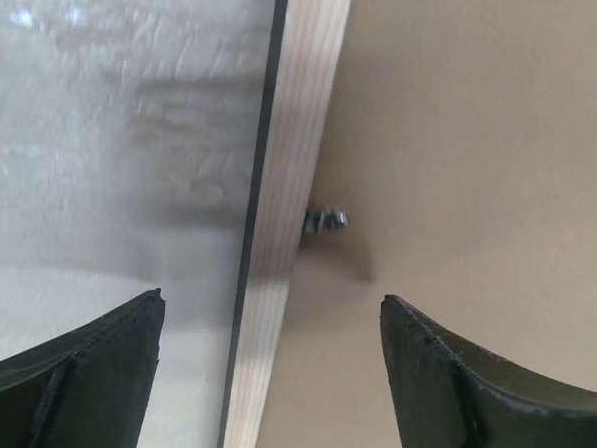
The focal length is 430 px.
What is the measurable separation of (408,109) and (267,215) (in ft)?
0.179

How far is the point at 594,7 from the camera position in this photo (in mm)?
121

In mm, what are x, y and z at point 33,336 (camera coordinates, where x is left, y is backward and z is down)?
(101, -161, 43)

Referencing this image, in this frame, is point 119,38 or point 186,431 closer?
point 119,38

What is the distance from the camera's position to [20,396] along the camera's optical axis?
67 mm

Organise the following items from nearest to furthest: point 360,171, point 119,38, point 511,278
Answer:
point 119,38 → point 360,171 → point 511,278

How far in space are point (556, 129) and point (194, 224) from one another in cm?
12.2

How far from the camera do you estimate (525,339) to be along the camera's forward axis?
19.5 cm

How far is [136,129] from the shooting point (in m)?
0.125

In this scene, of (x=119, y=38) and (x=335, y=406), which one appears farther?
(x=335, y=406)

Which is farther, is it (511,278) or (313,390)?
(313,390)

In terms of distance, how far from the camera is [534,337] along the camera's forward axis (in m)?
0.195

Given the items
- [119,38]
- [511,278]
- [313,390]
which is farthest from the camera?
[313,390]

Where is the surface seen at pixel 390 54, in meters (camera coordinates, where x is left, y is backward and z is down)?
(-0.026, -0.123, -0.048)

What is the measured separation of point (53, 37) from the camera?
10.9 centimetres

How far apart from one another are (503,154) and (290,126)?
0.071 meters

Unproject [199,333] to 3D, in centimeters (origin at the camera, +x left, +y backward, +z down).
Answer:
(4.0, -17.4, 4.5)

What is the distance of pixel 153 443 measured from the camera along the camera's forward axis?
0.694 ft

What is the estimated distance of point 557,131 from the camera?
0.451 ft

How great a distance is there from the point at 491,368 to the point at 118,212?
115 mm

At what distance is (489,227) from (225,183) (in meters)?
0.095

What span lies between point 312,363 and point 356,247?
0.061m

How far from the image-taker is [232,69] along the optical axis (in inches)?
4.69
